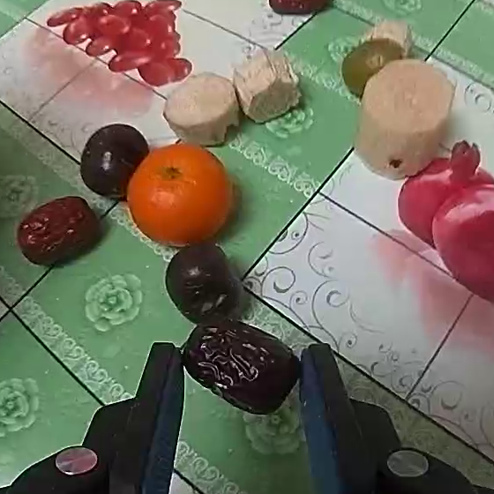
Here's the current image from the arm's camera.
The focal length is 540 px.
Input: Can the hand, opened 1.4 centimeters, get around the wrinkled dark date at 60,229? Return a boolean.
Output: false
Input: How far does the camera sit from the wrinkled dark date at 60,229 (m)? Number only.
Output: 0.18
